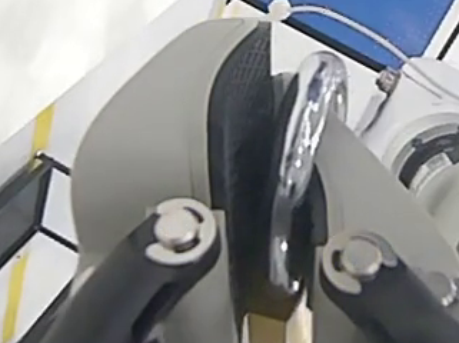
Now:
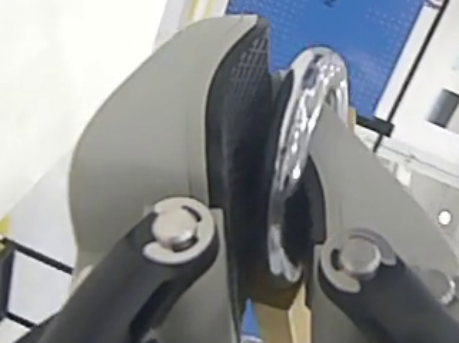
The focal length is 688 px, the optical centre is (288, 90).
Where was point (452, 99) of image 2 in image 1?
out of view
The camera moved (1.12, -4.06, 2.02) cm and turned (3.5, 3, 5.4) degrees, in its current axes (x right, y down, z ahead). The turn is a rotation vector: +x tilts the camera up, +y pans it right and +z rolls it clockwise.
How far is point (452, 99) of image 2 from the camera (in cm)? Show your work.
In image 1: out of view, so can't triangulate
Estimated depth ≈ 685.2 cm
